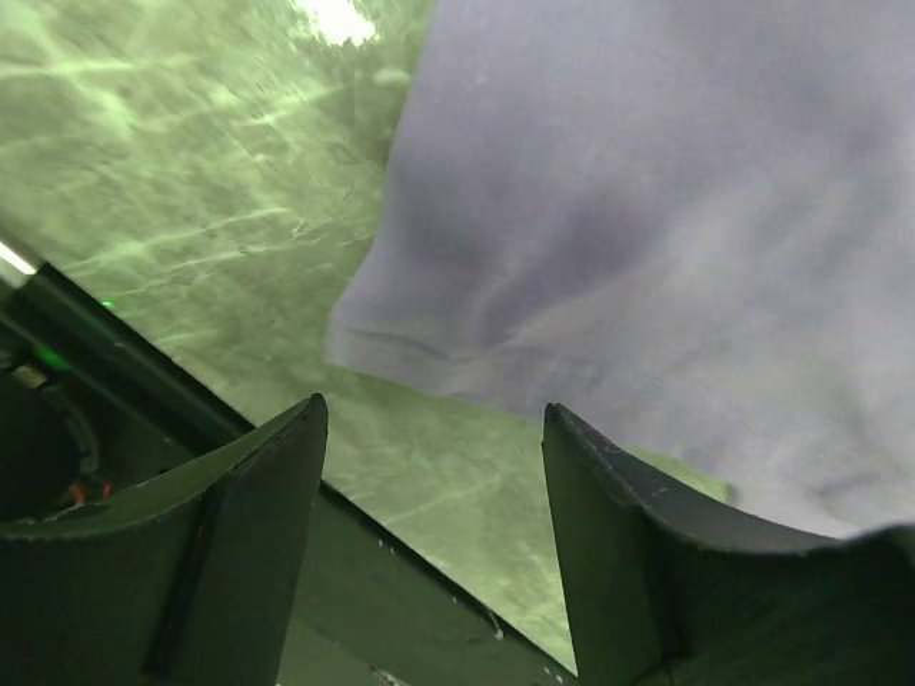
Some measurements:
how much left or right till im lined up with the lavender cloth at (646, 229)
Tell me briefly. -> Roughly 0.053 m right.
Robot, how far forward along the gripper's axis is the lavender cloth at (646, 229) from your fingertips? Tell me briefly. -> About 0.031 m.
